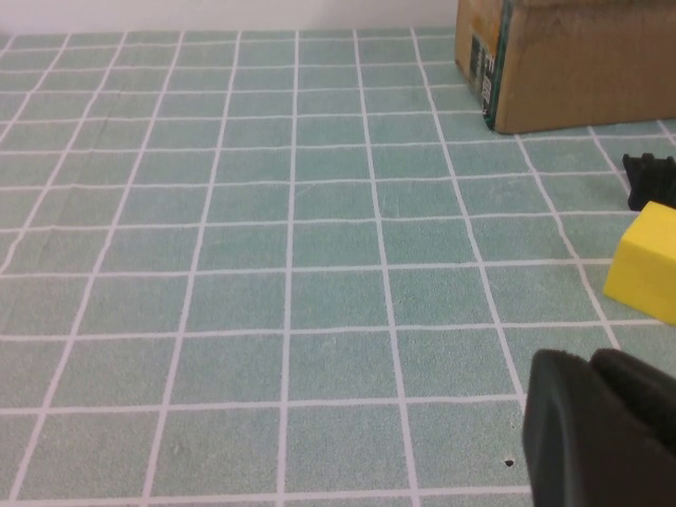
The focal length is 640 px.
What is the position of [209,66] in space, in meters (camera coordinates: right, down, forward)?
(-0.096, -0.155, 0.495)

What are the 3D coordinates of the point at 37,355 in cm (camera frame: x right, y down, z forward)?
(-13.0, 3.8, 28.3)

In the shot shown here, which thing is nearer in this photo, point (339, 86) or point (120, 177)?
point (120, 177)

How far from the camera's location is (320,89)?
464mm

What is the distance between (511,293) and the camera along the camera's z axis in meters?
0.31

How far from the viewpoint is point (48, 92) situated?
46.7cm

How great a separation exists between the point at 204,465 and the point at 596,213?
0.800 feet

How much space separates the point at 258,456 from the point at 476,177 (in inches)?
8.50

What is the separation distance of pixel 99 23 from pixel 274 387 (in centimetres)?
41.3

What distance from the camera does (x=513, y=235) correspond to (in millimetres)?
340

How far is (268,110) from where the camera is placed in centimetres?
44.3

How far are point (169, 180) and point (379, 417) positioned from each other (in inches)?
8.06

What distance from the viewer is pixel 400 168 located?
1.272 ft

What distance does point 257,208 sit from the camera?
14.18 inches

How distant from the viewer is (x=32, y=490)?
23.5cm

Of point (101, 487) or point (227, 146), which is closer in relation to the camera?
point (101, 487)

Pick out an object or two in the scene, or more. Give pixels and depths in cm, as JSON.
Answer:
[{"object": "yellow block", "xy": [646, 264], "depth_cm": 28.2}]

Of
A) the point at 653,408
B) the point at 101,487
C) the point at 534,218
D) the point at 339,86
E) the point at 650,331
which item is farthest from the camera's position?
the point at 339,86
